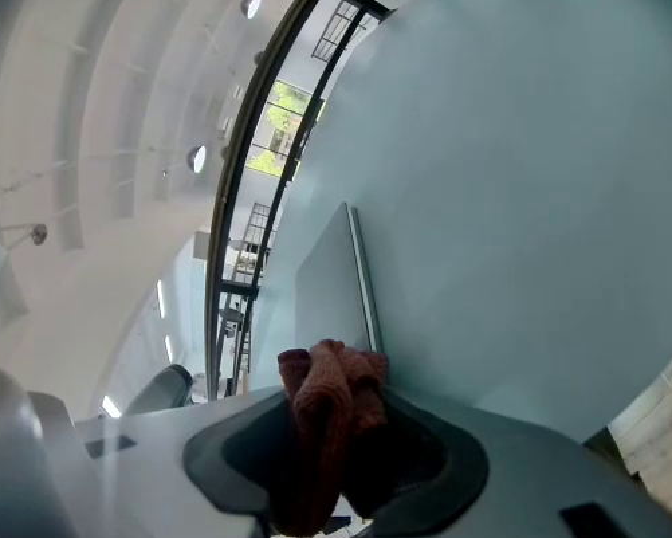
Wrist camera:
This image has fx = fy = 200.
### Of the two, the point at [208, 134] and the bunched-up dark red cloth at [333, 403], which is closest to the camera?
The bunched-up dark red cloth at [333, 403]

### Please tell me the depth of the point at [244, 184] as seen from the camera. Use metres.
Around 5.745 m

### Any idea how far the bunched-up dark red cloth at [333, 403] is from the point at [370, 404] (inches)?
Around 0.7 in

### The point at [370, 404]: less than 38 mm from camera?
No

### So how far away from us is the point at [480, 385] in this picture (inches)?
Around 2.6 in

